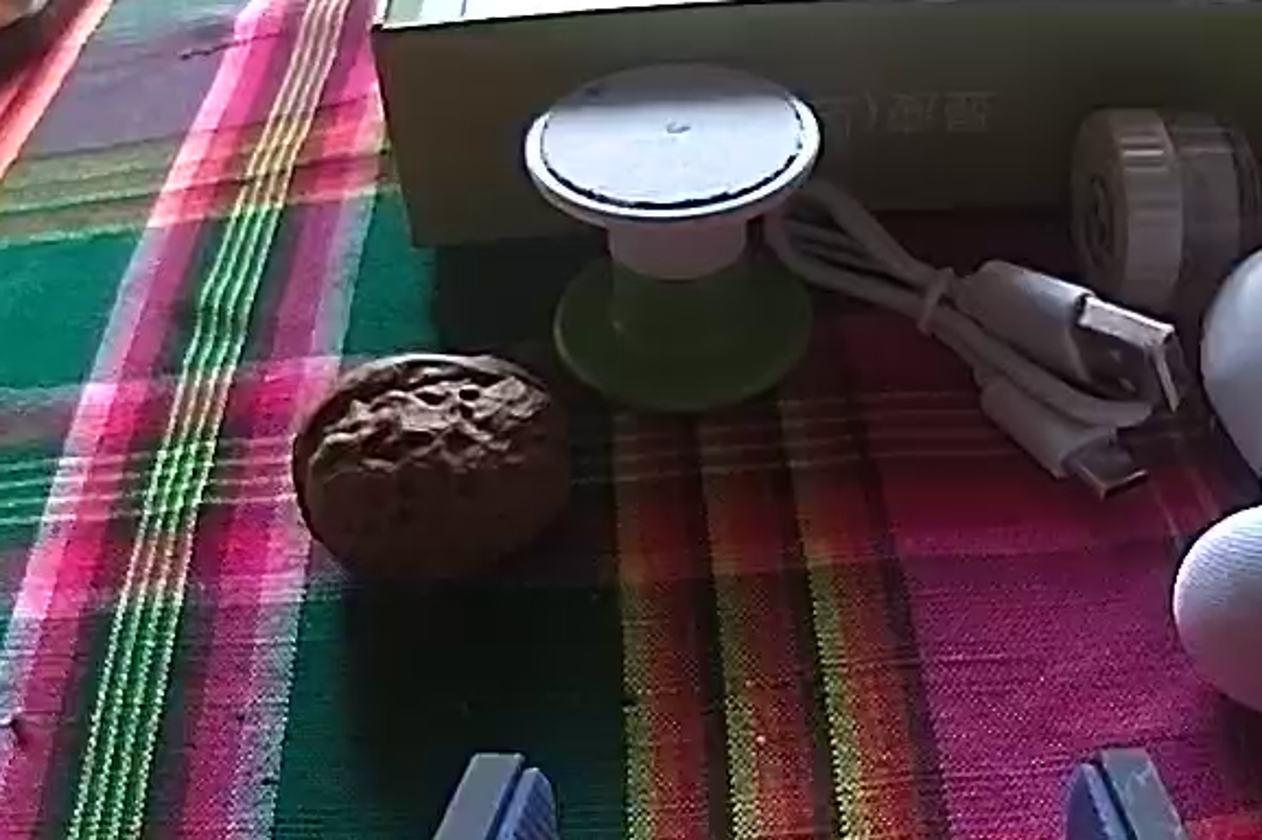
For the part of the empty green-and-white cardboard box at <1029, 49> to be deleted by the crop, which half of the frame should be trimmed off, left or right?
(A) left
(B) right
B
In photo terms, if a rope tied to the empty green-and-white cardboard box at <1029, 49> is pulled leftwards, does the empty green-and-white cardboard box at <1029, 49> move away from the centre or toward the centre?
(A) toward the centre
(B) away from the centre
A
